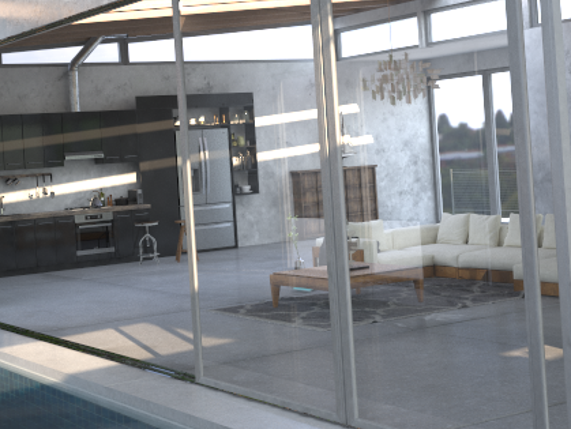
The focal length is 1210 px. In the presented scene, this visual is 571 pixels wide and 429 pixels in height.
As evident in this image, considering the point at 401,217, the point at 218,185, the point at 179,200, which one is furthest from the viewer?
the point at 179,200

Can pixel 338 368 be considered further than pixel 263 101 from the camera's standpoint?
No

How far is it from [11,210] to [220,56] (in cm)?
1086

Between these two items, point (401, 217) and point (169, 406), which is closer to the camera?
point (401, 217)

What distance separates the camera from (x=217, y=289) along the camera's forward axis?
7996mm

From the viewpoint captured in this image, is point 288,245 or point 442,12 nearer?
point 442,12

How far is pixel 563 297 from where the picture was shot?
17.1 feet

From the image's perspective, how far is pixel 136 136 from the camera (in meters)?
18.5

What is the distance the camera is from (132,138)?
1851cm

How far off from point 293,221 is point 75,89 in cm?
1169

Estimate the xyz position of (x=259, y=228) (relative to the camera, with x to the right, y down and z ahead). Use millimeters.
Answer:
(-157, 81, 7451)

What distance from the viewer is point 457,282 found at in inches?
230

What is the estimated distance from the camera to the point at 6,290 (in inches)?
608

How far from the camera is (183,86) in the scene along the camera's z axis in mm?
8183

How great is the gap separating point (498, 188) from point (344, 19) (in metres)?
1.49

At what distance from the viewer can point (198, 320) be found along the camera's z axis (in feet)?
27.2

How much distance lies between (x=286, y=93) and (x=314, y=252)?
3.10 feet

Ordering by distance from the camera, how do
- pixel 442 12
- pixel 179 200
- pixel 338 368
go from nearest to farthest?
pixel 442 12 < pixel 338 368 < pixel 179 200

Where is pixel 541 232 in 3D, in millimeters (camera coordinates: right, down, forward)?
(1130, 78, 5302)

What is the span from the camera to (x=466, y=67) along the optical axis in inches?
222

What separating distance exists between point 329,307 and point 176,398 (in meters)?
1.57

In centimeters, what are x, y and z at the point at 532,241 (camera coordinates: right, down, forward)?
(110, 12, 536)

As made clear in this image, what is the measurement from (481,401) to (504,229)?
2.81 ft
